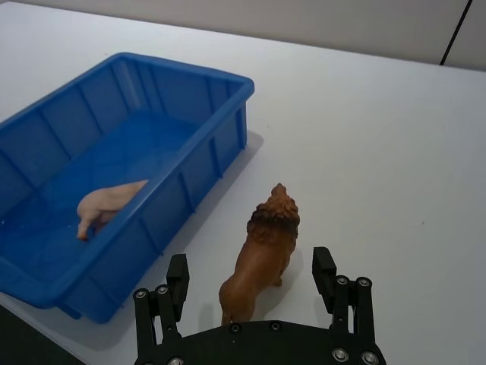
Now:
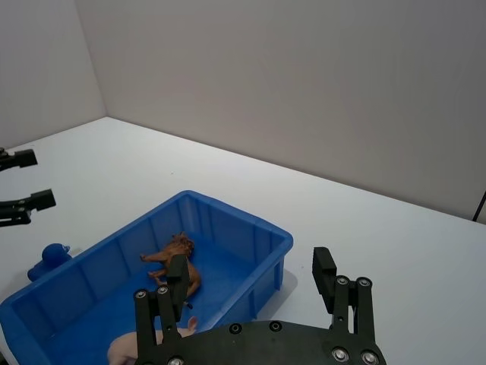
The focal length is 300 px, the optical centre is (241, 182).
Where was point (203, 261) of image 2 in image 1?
[154, 133]
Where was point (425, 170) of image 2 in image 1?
[395, 11]
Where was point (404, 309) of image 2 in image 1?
[375, 150]
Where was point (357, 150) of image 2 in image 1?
out of view
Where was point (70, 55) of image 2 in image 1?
out of view
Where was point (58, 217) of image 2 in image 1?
out of view
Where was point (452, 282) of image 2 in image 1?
[421, 121]
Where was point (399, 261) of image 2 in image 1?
[368, 109]
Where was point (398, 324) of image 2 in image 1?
[369, 163]
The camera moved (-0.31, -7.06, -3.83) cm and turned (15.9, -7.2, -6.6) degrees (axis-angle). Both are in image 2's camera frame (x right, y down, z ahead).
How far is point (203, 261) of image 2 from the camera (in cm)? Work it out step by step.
Match in image 1: (154, 133)
Lens distortion: small
With the camera's turn undone = (154, 133) rotated by (-15.9, 7.2, 6.6) degrees = (196, 210)
Parallax in y = 210 − 261 = -51 px
Pixels from centre = 210 − 182 = 28 px
Depth = (focal length × move down − pixels from centre × move ahead) / parallax = (300 × (-7.06) − 28 × (-3.83)) / (-51) = (-2118 − (-107.24)) / (-51) = -2010.76 / (-51) = 39.4 cm
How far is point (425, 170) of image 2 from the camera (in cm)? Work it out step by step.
Match in image 1: (395, 11)
Lens distortion: small
With the camera's turn undone = (395, 11) rotated by (-15.9, 7.2, 6.6) degrees = (441, 119)
Parallax in y = 119 − 170 = -51 px
Pixels from centre = 119 − 182 = -63 px
Depth = (focal length × move down − pixels from centre × move ahead) / parallax = (300 × (-7.06) − (-63) × (-3.83)) / (-51) = (-2118 − 241.29) / (-51) = -2359.29 / (-51) = 46.3 cm
